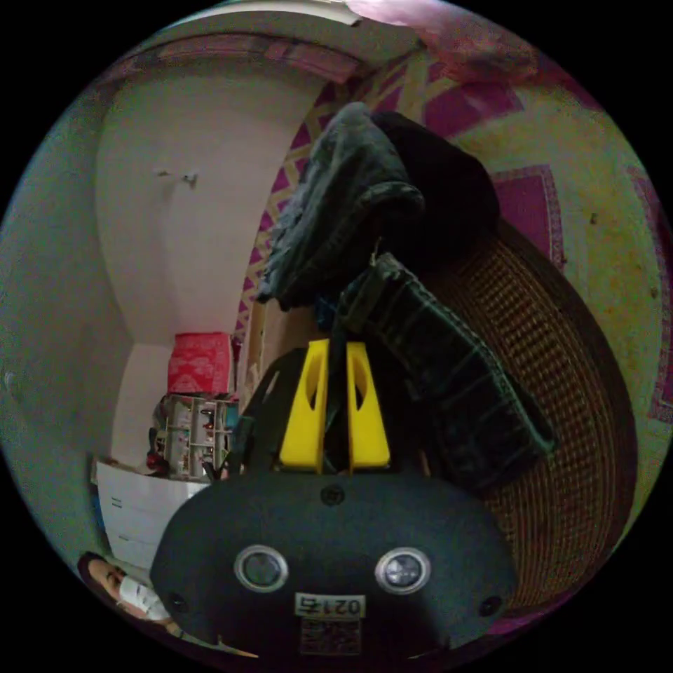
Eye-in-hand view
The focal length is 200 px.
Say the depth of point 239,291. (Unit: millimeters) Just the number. 3032
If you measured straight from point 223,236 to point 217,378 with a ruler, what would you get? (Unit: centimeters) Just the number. 273.4
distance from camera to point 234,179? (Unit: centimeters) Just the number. 157.6
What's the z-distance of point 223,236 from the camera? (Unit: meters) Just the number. 2.163
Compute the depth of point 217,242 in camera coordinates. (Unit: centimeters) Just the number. 221.0
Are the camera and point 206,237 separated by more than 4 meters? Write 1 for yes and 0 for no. 0
